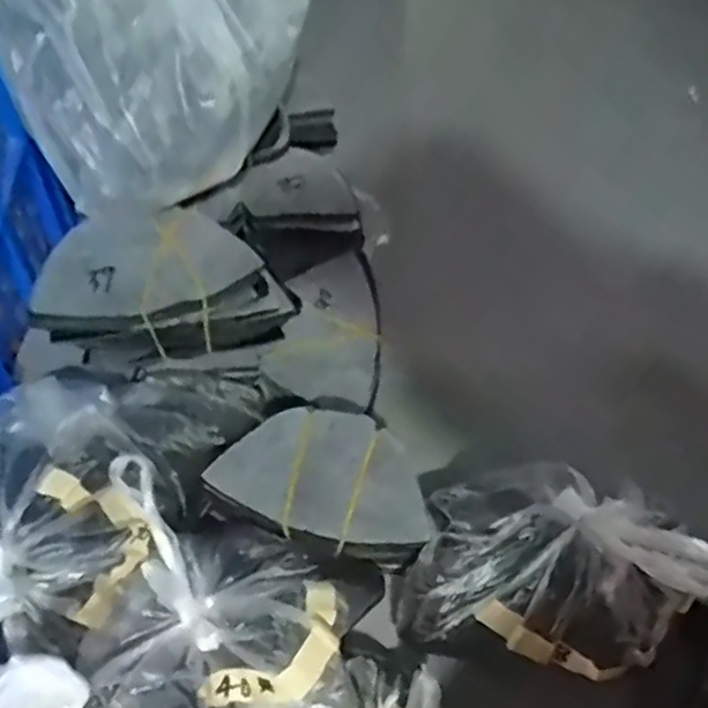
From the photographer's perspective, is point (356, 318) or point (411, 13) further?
point (411, 13)

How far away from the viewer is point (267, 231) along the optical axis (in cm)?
69.7

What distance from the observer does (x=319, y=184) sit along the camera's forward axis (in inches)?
28.15

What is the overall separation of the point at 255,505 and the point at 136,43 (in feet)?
1.02

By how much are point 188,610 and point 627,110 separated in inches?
30.75

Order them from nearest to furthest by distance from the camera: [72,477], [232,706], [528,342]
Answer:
[232,706] → [72,477] → [528,342]

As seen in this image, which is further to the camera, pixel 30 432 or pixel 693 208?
pixel 693 208

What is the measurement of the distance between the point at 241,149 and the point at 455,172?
1.090ft

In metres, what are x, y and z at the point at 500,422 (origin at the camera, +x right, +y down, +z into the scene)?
(0.131, 0.065, 0.671)

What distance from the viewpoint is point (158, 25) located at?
55.1 centimetres

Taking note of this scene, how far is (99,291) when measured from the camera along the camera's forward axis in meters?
0.57

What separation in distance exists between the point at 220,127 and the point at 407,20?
643 mm

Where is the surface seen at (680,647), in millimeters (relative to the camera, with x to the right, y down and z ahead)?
(243, 217, 519)

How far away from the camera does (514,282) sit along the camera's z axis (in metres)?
0.90

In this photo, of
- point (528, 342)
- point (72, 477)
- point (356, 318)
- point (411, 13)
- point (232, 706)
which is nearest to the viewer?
point (232, 706)

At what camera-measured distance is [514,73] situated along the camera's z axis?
101.5cm

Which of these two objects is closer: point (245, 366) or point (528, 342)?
point (245, 366)

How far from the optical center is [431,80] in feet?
3.71

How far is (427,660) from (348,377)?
234mm

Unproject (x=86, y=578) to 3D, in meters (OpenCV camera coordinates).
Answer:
(-0.171, 0.143, 0.461)

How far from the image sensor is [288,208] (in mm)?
719

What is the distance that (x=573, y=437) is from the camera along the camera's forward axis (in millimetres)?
690

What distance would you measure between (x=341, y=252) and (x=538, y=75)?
1.480 feet
